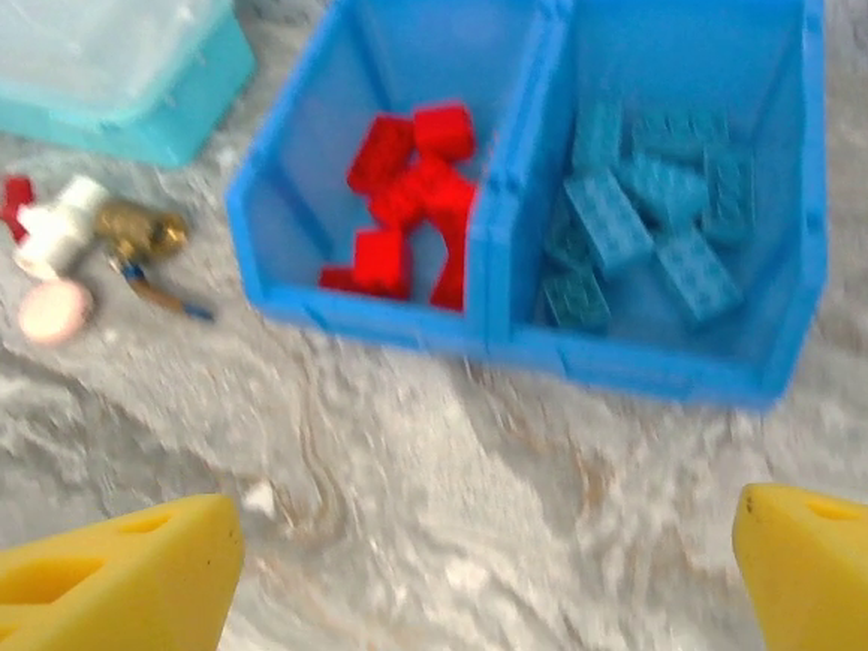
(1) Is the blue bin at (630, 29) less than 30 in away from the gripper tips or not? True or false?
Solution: True.
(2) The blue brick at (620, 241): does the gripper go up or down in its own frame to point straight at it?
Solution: Down.
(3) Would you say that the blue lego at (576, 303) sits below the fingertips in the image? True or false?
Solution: False.
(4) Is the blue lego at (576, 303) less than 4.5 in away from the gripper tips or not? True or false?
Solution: False.
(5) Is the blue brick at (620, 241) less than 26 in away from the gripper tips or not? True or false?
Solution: True.
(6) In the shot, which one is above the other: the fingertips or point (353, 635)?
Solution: The fingertips.
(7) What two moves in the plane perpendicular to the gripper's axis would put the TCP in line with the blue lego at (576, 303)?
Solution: Right by 2.3 in / down by 3.4 in.
